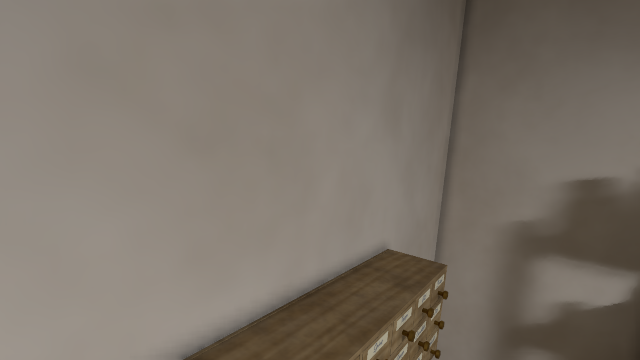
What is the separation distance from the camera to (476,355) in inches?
52.55

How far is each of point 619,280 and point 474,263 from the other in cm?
42.9

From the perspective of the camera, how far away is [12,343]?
0.301 meters

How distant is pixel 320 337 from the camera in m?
0.516

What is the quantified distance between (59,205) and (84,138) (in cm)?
6.8

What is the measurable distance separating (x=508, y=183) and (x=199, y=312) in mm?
1170

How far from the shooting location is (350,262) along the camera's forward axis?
804mm

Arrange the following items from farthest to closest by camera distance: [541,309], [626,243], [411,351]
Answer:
[541,309]
[626,243]
[411,351]

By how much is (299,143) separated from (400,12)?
19.62 inches

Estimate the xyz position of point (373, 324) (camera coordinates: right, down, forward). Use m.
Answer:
(0.091, 0.245, 0.564)

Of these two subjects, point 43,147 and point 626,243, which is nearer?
point 43,147

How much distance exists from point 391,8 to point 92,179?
2.419 ft

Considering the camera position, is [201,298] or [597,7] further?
[597,7]

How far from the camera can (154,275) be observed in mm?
402

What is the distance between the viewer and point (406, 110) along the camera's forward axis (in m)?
0.954

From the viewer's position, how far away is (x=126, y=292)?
37.7 cm

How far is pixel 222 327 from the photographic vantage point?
501 millimetres

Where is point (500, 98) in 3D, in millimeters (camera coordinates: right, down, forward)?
(667, -301, 1229)

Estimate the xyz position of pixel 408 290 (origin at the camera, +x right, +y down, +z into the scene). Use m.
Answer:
(0.187, 0.234, 0.704)

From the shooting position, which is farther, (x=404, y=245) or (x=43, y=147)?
(x=404, y=245)

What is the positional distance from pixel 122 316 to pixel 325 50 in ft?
1.690

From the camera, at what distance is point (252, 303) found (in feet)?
1.794

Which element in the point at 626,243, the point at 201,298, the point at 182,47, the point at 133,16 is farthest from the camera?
the point at 626,243
